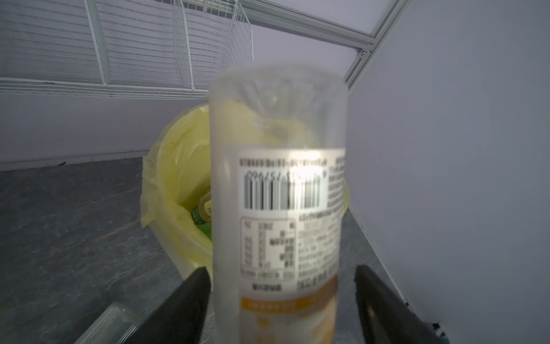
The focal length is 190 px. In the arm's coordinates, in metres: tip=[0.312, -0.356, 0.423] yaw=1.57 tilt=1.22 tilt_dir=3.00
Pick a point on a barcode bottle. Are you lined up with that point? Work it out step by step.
Barcode bottle: pixel (279, 193)
Going straight down, the gripper lands at: (277, 281)
Error right in the picture ~ -0.016 m
Error up in the picture ~ 0.015 m
Picture right, in the arm's axes = (cos(yaw), sin(yaw)) = (cos(1.57), sin(1.57)) = (0.001, 1.000)
Picture up, in the arm's axes = (-sin(yaw), cos(yaw)) = (-1.000, 0.001)
Move = error right * picture right + error up * picture up = -0.016 * (0.001, 1.000) + 0.015 * (-1.000, 0.001) = (-0.015, -0.016) m
New position = tip + move = (0.312, -0.356) + (-0.015, -0.016) = (0.297, -0.372) m
Distance to move = sqrt((-0.015)**2 + (-0.016)**2) = 0.022 m
Lined up (within 0.02 m)? 0.022 >= 0.02, so no
